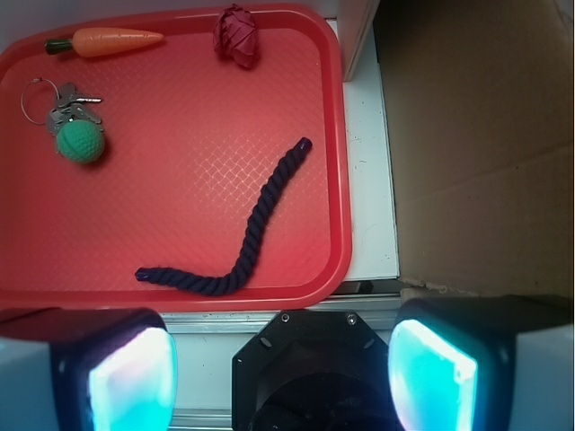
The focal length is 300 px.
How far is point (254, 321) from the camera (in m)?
0.29
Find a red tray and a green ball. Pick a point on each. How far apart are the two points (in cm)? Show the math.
Red tray: pixel (334, 135), depth ≈ 30.2 cm
Green ball: pixel (80, 142), depth ≈ 28.5 cm
Difference across the image ≈ 25.6 cm
Depth difference = 30.2 - 28.5 = 1.7 cm
Distance = sqrt(difference across the image^2 + depth difference^2) = sqrt(25.6^2 + 1.7^2) = 25.7 cm
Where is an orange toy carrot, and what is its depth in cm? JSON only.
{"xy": [108, 41], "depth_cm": 31.2}
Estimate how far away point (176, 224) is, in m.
0.30
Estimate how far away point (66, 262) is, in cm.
30.0
